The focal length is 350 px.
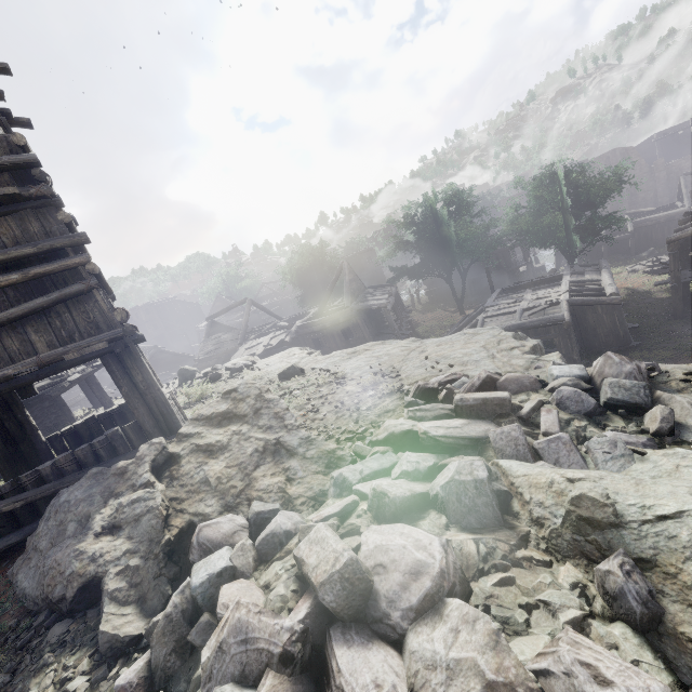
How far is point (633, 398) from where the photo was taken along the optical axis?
388 centimetres

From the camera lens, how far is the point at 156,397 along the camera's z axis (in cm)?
733

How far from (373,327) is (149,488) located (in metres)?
24.1

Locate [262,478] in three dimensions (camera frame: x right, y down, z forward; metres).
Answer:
(-1.05, 1.65, 4.32)

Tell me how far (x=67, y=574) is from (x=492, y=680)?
15.7 ft

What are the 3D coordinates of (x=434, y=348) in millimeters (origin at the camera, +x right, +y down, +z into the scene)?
(2135, 65, 8383)

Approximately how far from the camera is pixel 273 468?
175 inches

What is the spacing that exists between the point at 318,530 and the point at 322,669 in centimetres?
84

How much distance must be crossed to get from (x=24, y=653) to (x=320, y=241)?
141ft

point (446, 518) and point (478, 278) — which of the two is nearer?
point (446, 518)

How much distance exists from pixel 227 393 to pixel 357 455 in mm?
2502

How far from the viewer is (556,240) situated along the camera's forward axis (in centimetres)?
2959

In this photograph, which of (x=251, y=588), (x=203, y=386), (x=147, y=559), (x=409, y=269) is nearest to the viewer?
(x=251, y=588)

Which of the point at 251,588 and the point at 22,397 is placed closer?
the point at 251,588

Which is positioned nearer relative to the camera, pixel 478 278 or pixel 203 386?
pixel 203 386

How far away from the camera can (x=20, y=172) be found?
6.23 meters

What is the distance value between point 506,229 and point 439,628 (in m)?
34.1

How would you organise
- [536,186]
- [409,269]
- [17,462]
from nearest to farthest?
[17,462], [536,186], [409,269]

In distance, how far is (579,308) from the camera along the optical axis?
1912 centimetres

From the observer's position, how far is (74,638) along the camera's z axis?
3682 mm

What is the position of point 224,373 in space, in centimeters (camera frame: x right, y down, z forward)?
(-503, 114, 1430)

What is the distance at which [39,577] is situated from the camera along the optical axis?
4.44 meters

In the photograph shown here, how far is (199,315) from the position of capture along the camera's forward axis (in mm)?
67938
